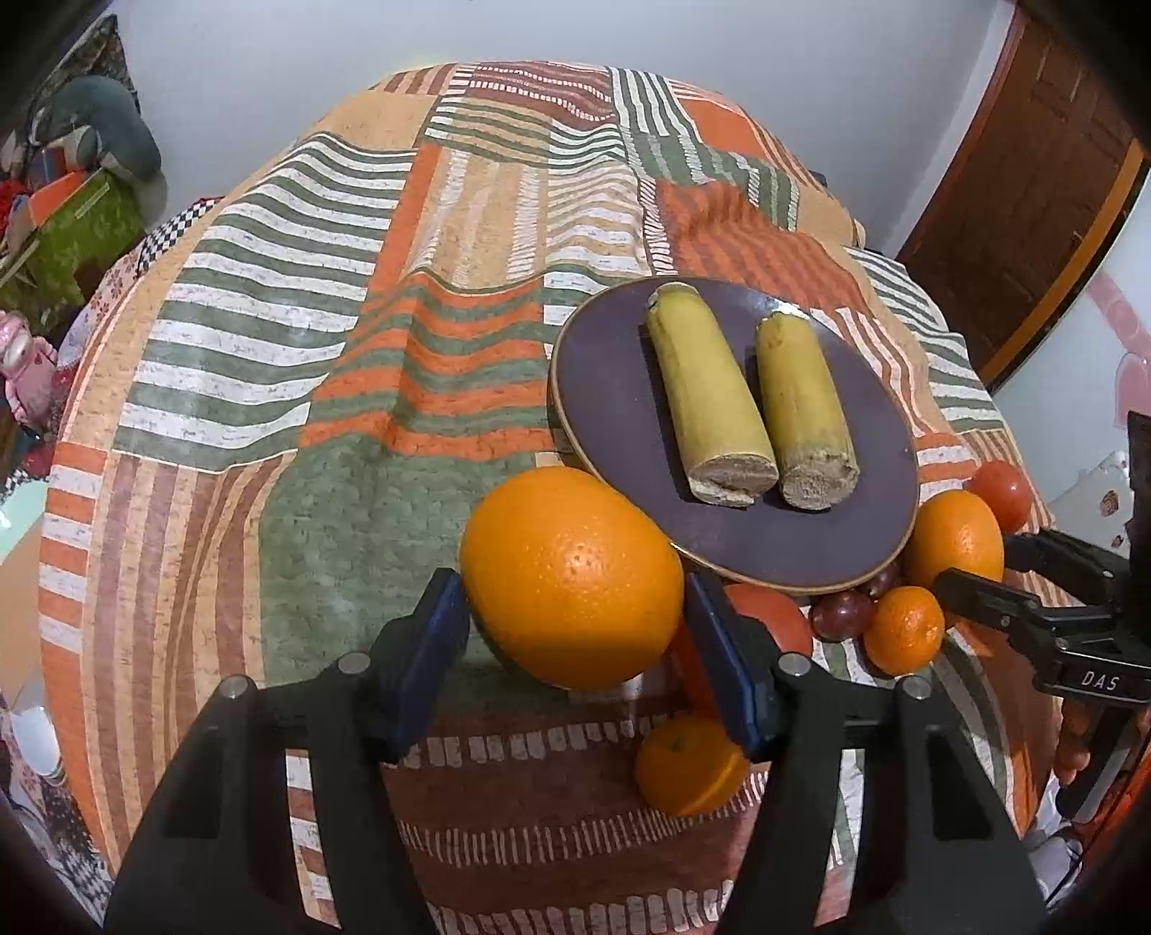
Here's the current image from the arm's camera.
To have a horizontal scan of the image reach the tomato located at (773,608) only after the big orange located at (573,582), should it begin at the right or left edge?
=> left
If this image were rotated 180 degrees, on which side of the tomato located at (773,608) would the big orange located at (573,582) be, right or left?
=> right
